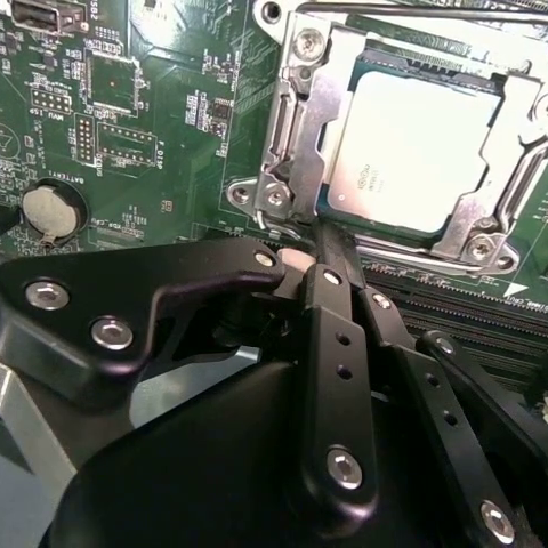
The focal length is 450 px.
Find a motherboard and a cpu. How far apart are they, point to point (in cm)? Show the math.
Motherboard: at (148, 104), depth ≈ 14.5 cm
Cpu: at (412, 147), depth ≈ 13.4 cm
Gap in the image plane ≈ 8.4 cm
Depth gap = 14.5 - 13.4 = 1.1 cm
Straight-line distance = sqrt(gap in the image plane^2 + depth gap^2) = sqrt(8.4^2 + 1.1^2) = 8.5 cm
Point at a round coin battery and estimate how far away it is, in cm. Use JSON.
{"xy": [50, 211], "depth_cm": 16.2}
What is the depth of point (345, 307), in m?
0.108
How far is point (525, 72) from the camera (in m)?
0.125
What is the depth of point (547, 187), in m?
0.144
